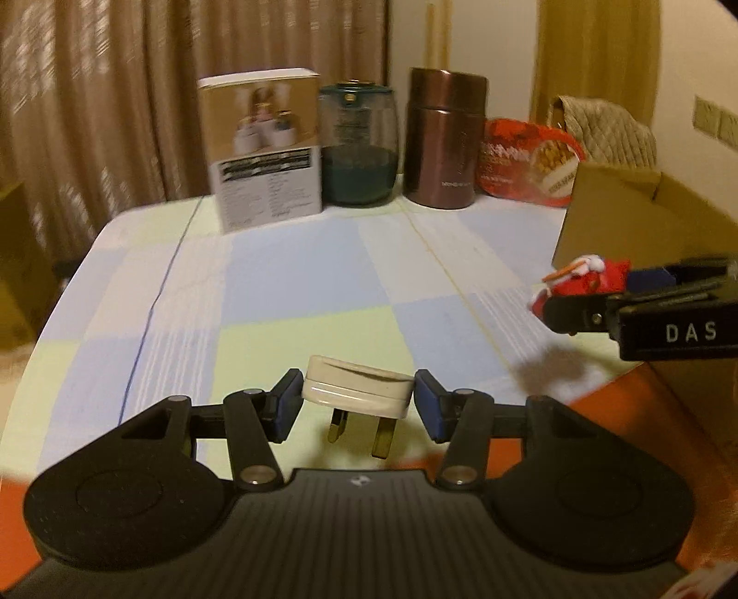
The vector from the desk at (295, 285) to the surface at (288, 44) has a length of 1129 millimeters.
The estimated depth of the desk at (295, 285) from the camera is 319 millimeters.
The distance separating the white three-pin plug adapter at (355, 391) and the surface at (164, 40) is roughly 1271 millimeters.
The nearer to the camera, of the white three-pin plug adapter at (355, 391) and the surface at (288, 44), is the white three-pin plug adapter at (355, 391).
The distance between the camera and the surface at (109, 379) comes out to 216 millimeters.
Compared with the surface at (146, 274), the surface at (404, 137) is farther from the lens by 120 millimeters.
